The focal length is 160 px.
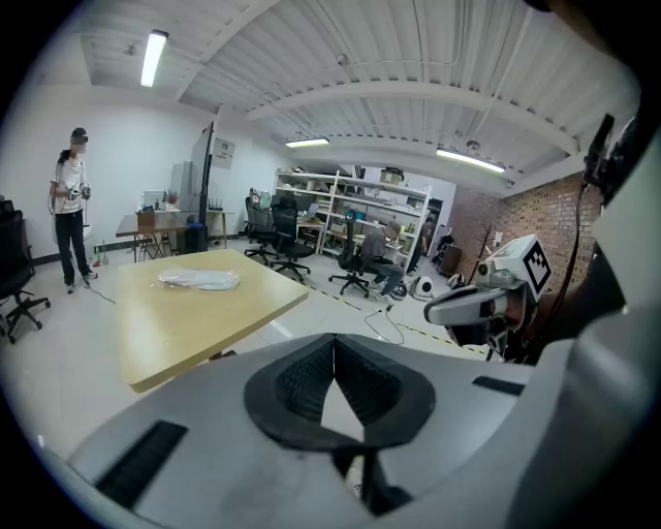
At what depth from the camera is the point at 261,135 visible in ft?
10.24

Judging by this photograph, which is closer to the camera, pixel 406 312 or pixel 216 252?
pixel 216 252

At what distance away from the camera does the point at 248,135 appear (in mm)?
2813

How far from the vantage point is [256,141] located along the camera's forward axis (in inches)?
120.89

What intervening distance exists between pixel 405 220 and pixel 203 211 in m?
3.82

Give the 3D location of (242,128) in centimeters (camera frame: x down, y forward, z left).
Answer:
(-292.8, 260.2, 201.2)

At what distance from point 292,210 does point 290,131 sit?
9.161 ft

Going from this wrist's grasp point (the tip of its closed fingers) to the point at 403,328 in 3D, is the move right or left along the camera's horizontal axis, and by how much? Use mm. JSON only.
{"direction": "right", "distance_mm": 851}

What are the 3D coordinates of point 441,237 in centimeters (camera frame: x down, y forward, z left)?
(-102.9, 651.9, -524.0)

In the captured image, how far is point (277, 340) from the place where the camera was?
1186 mm

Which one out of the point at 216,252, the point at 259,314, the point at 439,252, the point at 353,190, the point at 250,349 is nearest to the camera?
the point at 259,314

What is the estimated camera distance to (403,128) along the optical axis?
2258mm

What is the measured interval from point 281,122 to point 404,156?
2.96 metres

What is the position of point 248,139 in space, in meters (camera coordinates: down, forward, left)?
(-2.784, 2.868, 1.951)

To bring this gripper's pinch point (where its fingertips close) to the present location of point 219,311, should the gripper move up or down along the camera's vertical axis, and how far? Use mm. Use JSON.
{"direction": "down", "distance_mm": 97}

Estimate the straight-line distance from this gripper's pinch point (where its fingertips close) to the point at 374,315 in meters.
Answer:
1.93

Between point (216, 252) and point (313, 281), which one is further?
point (313, 281)

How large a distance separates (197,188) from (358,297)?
2.46 metres

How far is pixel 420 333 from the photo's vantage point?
5.349ft

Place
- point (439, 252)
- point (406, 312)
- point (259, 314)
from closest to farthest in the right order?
point (259, 314)
point (406, 312)
point (439, 252)

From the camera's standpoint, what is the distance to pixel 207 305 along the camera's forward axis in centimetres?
37.8

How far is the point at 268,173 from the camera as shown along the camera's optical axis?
3.75 meters

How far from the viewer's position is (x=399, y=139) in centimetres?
269.1

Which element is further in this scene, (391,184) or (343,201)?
(343,201)

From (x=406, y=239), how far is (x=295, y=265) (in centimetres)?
230.8

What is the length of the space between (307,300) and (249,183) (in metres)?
3.31

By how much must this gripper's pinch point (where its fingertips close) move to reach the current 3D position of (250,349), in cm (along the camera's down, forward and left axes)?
(65.1, 91.2, 63.4)
